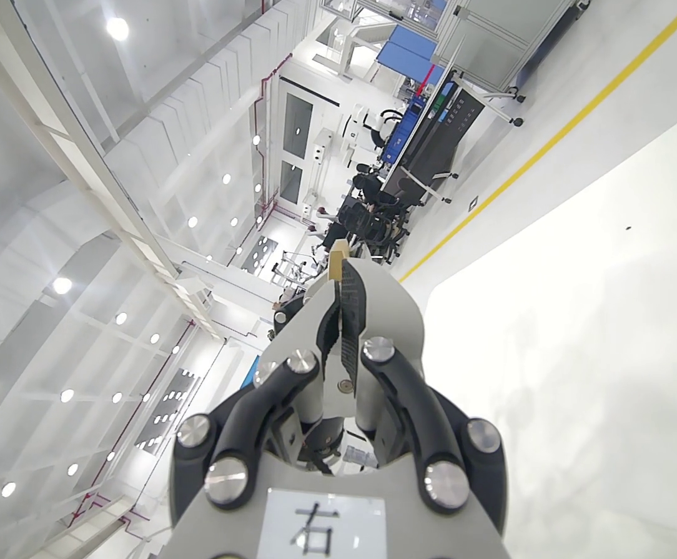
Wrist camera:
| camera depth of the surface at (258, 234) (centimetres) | 811 |
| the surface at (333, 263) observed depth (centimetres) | 15 |
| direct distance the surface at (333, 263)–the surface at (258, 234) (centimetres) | 834 |
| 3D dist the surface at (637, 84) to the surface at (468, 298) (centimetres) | 179 |
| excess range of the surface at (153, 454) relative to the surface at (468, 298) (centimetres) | 594 |
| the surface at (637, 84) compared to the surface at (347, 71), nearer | surface at (637, 84) |
